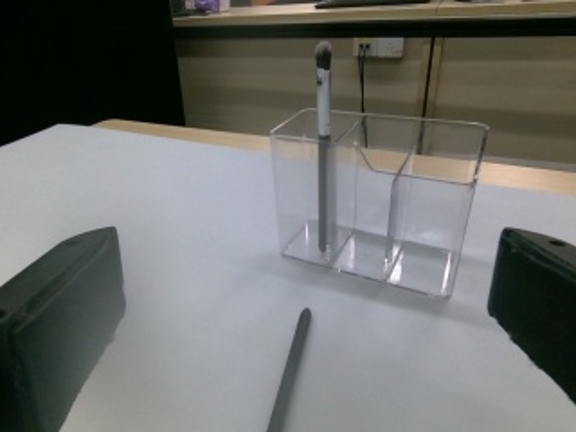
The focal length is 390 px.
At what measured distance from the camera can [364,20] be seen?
1.04m

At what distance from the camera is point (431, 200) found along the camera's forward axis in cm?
23.1

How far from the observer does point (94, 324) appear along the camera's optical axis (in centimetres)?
7.6

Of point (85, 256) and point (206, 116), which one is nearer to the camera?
point (85, 256)

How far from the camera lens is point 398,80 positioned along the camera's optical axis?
4.738 feet

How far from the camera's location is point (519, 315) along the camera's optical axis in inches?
3.28

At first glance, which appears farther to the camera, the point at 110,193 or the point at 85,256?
the point at 110,193

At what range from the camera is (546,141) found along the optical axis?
1.37m

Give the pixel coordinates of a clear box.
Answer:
(380, 204)

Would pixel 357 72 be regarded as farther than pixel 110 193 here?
Yes

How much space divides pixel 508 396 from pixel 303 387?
0.339ft

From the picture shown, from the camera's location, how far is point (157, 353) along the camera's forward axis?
23.4cm

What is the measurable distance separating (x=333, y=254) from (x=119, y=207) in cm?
23.4

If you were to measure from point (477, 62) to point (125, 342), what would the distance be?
4.725 ft

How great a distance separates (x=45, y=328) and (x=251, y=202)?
0.33m

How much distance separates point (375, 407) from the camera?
199 millimetres

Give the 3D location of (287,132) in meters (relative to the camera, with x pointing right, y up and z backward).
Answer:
(-0.001, 0.059, -0.277)

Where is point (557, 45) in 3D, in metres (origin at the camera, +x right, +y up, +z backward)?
(0.822, 0.521, -1.223)
